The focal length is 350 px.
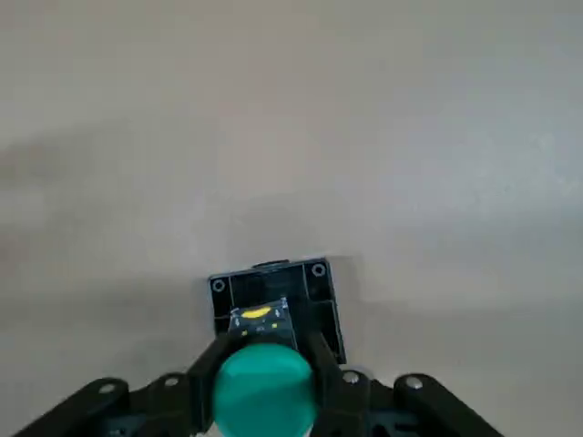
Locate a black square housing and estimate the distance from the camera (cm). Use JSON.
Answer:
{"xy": [318, 297], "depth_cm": 19.5}

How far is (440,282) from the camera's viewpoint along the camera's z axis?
21.8cm

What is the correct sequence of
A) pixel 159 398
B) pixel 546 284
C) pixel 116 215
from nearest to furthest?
pixel 159 398 < pixel 546 284 < pixel 116 215

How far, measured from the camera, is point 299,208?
231mm

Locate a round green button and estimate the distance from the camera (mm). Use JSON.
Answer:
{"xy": [264, 393], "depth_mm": 125}

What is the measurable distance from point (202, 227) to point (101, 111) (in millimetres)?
114

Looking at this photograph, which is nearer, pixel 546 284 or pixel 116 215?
pixel 546 284

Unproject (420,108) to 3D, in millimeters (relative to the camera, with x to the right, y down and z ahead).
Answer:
(82, -72, 226)

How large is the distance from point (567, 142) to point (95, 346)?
1.098ft

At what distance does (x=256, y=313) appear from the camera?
0.543 ft

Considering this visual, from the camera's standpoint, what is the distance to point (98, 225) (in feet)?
0.809

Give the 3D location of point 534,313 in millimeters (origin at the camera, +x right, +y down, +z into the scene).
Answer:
(145, 56, 210)

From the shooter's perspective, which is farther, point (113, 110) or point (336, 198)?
point (113, 110)

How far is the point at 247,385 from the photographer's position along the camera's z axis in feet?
0.411

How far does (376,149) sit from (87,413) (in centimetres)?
19.9

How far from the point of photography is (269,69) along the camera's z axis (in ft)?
0.785

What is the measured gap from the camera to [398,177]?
225mm

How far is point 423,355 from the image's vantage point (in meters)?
0.216

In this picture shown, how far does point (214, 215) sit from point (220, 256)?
2.8 cm
